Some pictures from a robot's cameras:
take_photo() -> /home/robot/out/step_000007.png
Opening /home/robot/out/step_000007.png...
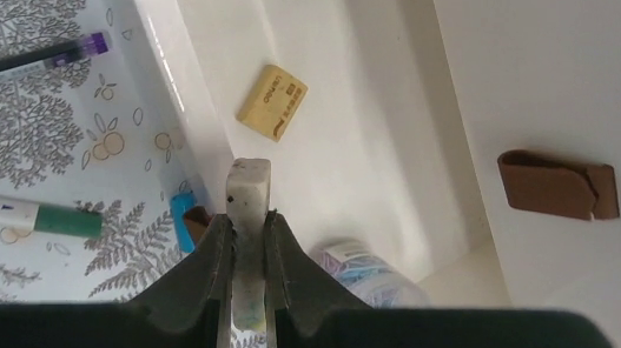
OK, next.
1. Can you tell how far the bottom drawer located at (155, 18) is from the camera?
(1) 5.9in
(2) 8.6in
(1) 5.9in
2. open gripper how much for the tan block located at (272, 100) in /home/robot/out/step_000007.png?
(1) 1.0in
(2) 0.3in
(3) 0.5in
(1) 1.0in
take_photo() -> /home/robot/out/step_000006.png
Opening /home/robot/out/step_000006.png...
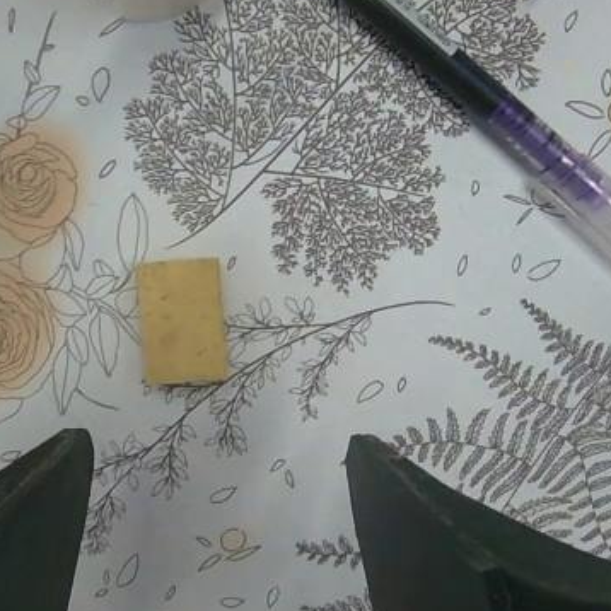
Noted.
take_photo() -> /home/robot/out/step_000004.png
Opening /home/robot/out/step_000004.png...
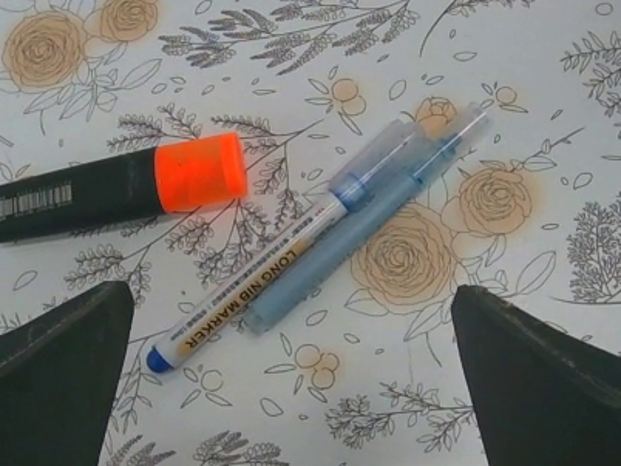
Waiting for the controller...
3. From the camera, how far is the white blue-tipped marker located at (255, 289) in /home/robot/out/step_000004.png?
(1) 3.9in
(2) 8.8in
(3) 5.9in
(2) 8.8in
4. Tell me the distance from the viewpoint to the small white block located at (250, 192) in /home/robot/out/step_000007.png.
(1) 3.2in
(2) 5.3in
(2) 5.3in
